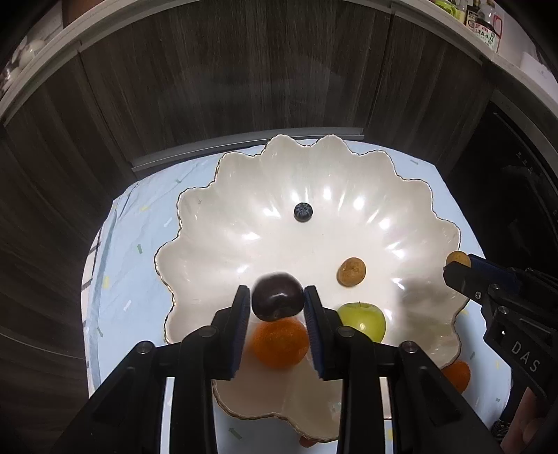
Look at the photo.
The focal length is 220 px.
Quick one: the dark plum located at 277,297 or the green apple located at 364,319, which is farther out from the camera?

The green apple sits farther back.

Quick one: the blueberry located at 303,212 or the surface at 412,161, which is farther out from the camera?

The surface at 412,161 sits farther back.

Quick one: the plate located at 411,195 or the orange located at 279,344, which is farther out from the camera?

The plate sits farther back.

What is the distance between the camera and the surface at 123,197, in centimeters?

27.1 centimeters or so.

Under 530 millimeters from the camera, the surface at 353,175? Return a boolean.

true

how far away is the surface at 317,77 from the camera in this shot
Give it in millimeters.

Around 333 millimeters.

